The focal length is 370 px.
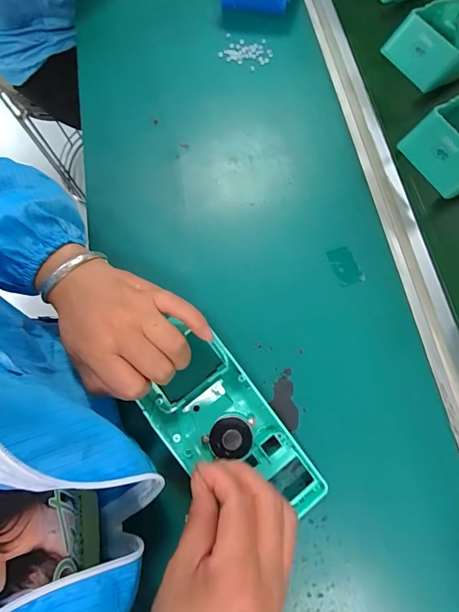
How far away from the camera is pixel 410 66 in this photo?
0.38 metres

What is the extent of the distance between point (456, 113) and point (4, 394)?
0.48m

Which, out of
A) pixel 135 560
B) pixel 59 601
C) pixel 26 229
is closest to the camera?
pixel 59 601

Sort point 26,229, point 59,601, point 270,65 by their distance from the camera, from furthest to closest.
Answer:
point 270,65 > point 26,229 > point 59,601

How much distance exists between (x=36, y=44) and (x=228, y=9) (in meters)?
0.38

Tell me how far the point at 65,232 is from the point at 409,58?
40.4 centimetres

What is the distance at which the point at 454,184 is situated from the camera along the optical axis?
1.144 feet

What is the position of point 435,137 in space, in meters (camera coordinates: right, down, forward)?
(0.201, -0.167, 0.345)

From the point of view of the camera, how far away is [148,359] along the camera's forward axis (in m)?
0.27

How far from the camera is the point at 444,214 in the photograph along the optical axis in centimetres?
38.9

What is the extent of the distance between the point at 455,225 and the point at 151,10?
46.9 cm

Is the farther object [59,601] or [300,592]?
[300,592]

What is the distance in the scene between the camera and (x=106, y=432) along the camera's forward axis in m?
0.25

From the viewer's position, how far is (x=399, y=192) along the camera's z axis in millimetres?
385

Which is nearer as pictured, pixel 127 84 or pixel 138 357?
pixel 138 357

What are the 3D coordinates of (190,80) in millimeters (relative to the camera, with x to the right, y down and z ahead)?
(-51, -295, 440)

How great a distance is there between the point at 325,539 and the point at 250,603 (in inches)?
5.13

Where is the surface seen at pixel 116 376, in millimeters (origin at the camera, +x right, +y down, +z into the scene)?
(-80, 47, 264)

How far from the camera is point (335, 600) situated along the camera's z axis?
0.31 m

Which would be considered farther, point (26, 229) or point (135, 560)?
point (26, 229)

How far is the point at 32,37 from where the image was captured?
0.57 metres

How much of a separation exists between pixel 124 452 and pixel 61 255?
0.535 ft

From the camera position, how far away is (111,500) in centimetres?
29.9
